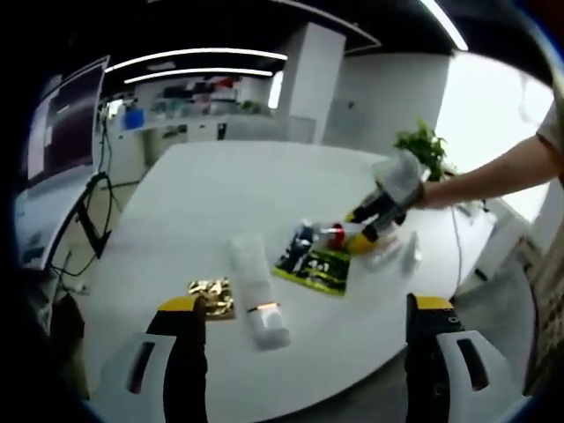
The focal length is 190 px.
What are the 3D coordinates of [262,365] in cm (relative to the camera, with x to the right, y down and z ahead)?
(-4.2, 16.6, 15.7)

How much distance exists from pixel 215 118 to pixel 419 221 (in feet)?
7.597

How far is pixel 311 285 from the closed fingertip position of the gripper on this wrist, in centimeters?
15.6

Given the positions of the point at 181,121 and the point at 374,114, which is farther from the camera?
the point at 374,114

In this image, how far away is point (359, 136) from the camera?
2.877 metres

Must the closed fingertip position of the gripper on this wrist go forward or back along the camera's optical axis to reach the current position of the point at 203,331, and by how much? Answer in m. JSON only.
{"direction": "back", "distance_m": 0.047}

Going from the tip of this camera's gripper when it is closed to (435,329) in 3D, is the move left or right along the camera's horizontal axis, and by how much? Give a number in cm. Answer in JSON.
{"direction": "right", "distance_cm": 6.8}

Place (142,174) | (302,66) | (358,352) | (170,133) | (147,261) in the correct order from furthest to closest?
(170,133)
(302,66)
(142,174)
(147,261)
(358,352)

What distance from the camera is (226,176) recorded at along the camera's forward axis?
0.544 metres

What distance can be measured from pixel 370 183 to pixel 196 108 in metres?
3.552

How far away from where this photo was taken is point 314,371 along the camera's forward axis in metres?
0.159

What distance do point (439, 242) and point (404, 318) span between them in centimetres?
33.3

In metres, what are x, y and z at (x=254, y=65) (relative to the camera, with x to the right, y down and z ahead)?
(-1.310, -4.303, 3.929)

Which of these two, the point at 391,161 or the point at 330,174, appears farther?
the point at 330,174

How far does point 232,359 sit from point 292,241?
0.235 meters

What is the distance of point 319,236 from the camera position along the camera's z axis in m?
0.370

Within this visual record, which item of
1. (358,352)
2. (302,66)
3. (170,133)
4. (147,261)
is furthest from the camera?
(170,133)

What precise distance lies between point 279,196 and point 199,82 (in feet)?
16.912

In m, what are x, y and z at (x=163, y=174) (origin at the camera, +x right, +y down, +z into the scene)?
(-0.468, -0.146, 0.504)

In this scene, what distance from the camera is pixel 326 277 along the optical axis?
0.285m

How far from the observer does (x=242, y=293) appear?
233mm

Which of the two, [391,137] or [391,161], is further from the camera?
[391,137]

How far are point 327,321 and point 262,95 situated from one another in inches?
227.14

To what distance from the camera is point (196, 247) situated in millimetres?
287

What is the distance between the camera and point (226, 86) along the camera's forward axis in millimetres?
4004

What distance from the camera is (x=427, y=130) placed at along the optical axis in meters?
0.858

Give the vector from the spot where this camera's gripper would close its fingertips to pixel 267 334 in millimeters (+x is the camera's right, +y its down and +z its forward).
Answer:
(-35, 83, 56)
